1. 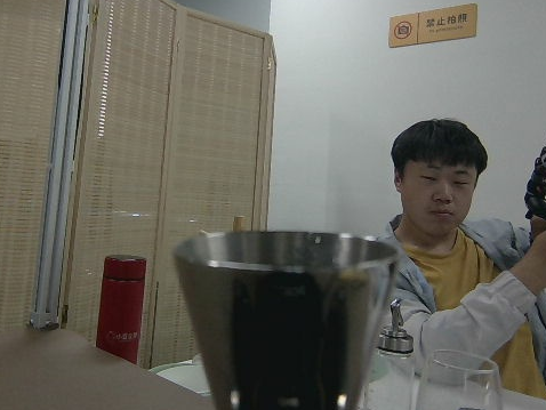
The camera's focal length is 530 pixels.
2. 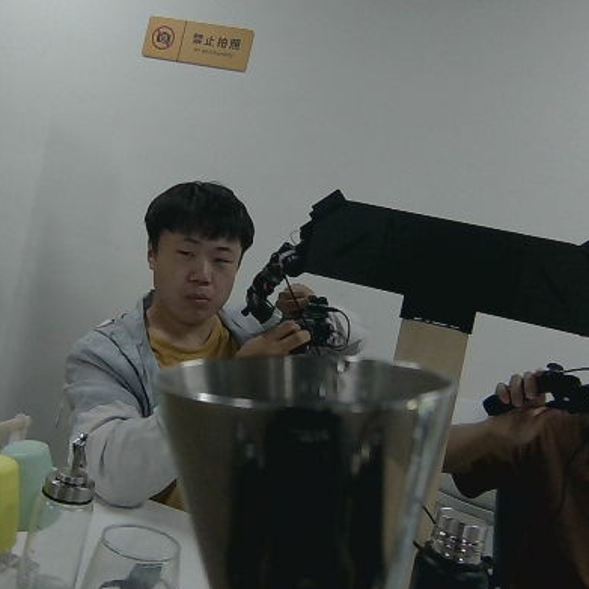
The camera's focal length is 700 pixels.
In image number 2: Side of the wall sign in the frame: left.
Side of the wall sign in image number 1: right.
